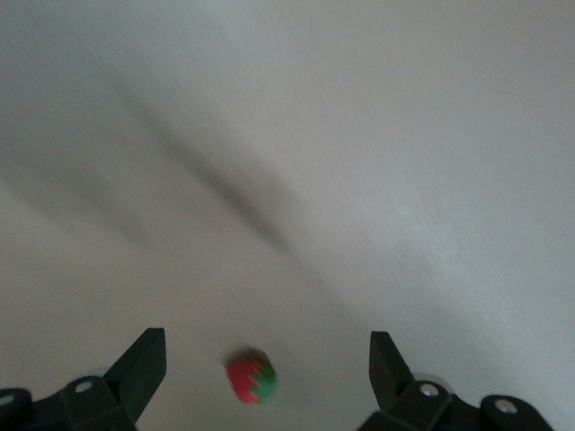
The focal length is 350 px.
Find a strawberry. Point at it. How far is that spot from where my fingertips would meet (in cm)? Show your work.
Where the fingertips would meet: pixel (268, 350), depth: about 16.4 cm
Strawberry: pixel (252, 377), depth: about 25.7 cm
Forward = object depth - fingertip depth = 25.7 - 16.4 = 9.3 cm
Right of the fingertips: about -1.8 cm
Down from the fingertips: about 5.5 cm
Straight-line distance = sqrt(forward^2 + right^2 + down^2) = sqrt(9.3^2 + (-1.8)^2 + 5.5^2) = 11.0 cm
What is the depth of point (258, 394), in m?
0.256
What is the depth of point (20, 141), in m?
0.215
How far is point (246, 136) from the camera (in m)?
0.220
